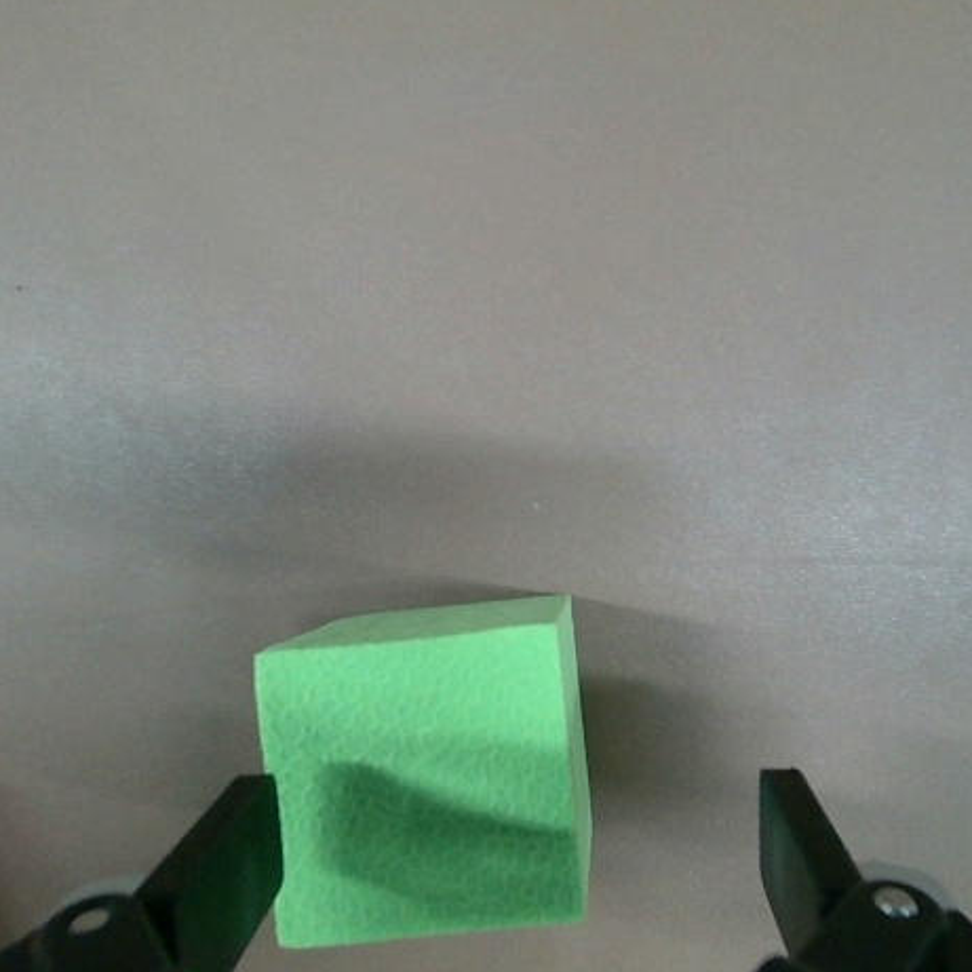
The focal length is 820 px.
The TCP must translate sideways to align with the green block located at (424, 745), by 1.9 centimetres left.
